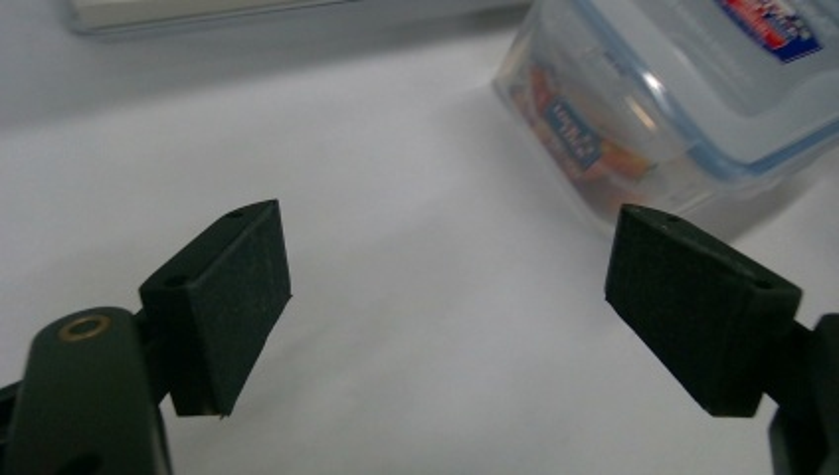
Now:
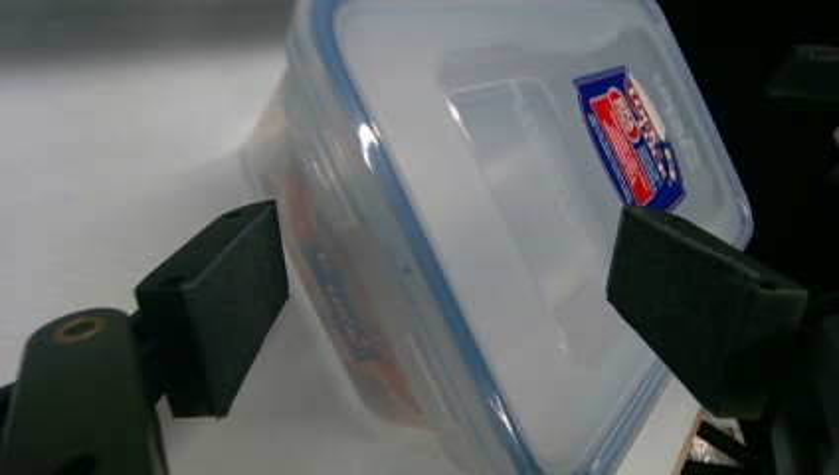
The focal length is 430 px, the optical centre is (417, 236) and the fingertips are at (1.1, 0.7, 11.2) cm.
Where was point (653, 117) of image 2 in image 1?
[782, 3]
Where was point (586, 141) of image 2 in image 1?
[716, 11]
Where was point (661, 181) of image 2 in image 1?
[793, 37]
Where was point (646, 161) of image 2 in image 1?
[776, 25]
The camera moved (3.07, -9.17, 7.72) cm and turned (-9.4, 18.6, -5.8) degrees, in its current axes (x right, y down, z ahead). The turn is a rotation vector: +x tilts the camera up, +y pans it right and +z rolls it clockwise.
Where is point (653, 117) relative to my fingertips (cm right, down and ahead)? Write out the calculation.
Match in image 1: (782, 3)
Lens distortion: small
With the camera's turn undone = (782, 3) rotated by (9.4, -18.6, 5.8) degrees = (629, -10)
Disparity in y = -10 − 117 = -127 px
Pixels from centre = -10 − 236 = -246 px
Depth = (focal length × move down − pixels from centre × move ahead) / disparity = (430 × (-9.17) − (-246) × 7.72) / (-127) = (-3943.1 − (-1899.12)) / (-127) = -2043.98 / (-127) = 16.1 cm
Right of the camera = (x − centre x) × depth / focal length = (653 − 417) × 16.1 / 430 = 8.8 cm
Down from the camera = (y − centre y) × depth / focal length = (117 − 236) × 16.1 / 430 = -4.5 cm
Offset = (right, down, depth) − fingertips = (8.8, -4.5, 16.1) − (1.1, 0.7, 11.2) = (7.7, -5.2, 4.9) cm
Would the fingertips close on that exact spot? no
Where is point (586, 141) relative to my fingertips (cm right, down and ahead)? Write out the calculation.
Match in image 1: (716, 11)
Lens distortion: small
With the camera's turn undone = (716, 11) rotated by (9.4, -18.6, 5.8) degrees = (580, -17)
Disparity in y = -17 − 141 = -158 px
Pixels from centre = -17 − 236 = -253 px
Depth = (focal length × move down − pixels from centre × move ahead) / disparity = (430 × (-9.17) − (-253) × 7.72) / (-158) = (-3943.1 − (-1953.16)) / (-158) = -1989.94 / (-158) = 12.6 cm
Right of the camera = (x − centre x) × depth / focal length = (586 − 417) × 12.6 / 430 = 5.0 cm
Down from the camera = (y − centre y) × depth / focal length = (141 − 236) × 12.6 / 430 = -2.8 cm
Offset = (right, down, depth) − fingertips = (5.0, -2.8, 12.6) − (1.1, 0.7, 11.2) = (3.9, -3.5, 1.4) cm
Would the fingertips close on that exact spot? no
